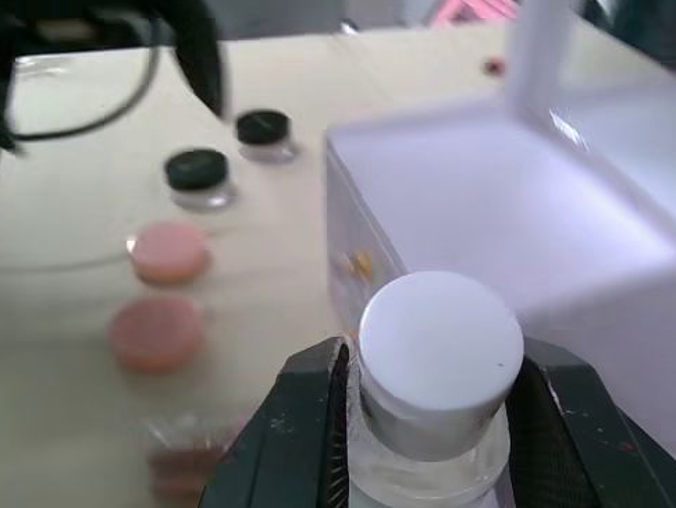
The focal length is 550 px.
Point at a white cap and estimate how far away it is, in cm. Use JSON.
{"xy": [441, 341], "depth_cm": 7.7}
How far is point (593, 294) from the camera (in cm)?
21.2
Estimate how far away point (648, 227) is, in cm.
24.2
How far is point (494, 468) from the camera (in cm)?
8.9
